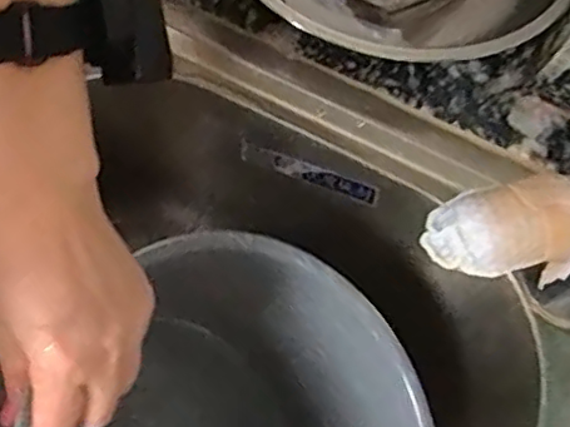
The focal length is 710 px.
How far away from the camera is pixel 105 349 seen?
0.989 ft

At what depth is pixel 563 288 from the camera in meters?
0.41

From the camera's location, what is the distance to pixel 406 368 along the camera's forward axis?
0.43 m

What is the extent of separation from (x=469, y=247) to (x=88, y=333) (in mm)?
158

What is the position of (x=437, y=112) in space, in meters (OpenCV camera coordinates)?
(0.086, -0.061, 0.436)

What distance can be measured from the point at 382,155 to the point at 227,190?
13.2 centimetres

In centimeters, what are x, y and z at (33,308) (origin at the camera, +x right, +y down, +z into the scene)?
(-10.9, 4.1, 29.3)

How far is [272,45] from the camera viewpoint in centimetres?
43.2

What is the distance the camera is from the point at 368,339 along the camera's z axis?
44.0 centimetres

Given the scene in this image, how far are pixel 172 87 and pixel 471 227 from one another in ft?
0.71

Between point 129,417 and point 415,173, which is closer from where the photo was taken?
point 415,173

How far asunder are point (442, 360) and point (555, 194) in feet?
0.73

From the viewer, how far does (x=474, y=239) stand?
0.952ft

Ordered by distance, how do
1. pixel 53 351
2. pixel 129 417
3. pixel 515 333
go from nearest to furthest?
pixel 53 351, pixel 515 333, pixel 129 417

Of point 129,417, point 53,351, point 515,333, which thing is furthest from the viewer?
point 129,417

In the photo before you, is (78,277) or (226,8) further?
(226,8)

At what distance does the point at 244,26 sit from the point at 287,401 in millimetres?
256

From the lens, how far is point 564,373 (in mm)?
400

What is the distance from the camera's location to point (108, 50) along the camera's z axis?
1.039 feet

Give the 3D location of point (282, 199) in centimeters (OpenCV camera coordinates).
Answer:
(-0.5, -1.1, 51.0)

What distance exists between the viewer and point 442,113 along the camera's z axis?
0.44 meters

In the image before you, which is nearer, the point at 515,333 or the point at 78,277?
the point at 78,277

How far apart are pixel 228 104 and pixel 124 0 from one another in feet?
0.43
